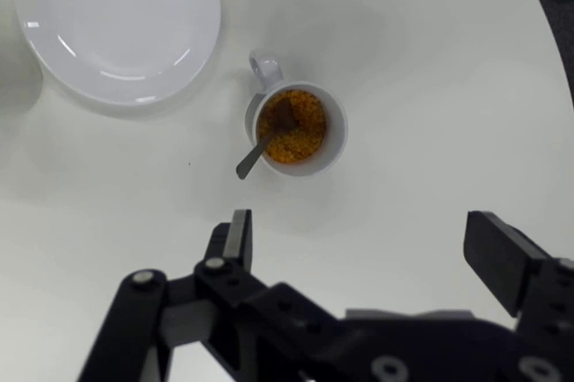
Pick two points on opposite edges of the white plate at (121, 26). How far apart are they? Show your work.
Actual span ≈ 18.0 cm
Opposite edges: (26, 37), (217, 37)
Apparent span = 217 - 26 = 191 px
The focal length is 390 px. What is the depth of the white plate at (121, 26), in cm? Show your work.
Distance from the camera = focal length · actual span / apparent span = 390 · 18.0 / 191 = 36.8 cm
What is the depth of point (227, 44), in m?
0.420
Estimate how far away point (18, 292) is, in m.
0.442
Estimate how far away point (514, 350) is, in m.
0.074
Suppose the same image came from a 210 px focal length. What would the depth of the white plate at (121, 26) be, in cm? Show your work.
Distance from the camera = focal length · actual span / apparent span = 210 · 18.0 / 191 = 19.8 cm
